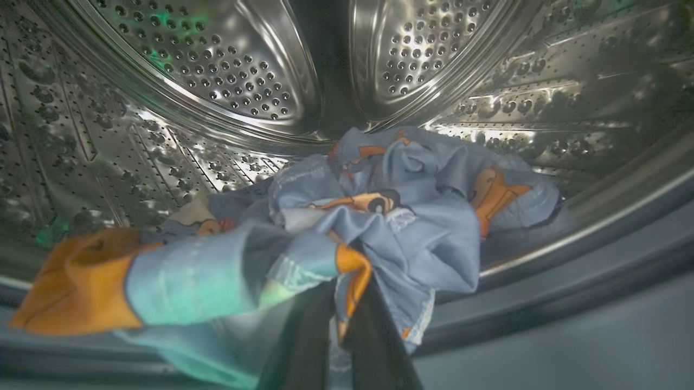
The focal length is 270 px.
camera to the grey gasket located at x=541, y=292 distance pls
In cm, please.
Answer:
Roughly 13.4 cm
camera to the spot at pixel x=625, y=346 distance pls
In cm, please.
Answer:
Roughly 9.9 cm
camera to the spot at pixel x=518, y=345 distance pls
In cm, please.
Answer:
Roughly 12.5 cm
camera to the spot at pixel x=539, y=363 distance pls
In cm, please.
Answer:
Roughly 11.6 cm
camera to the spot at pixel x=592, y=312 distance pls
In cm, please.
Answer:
Roughly 11.5 cm
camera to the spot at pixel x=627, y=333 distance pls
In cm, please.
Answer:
Roughly 10.1 cm
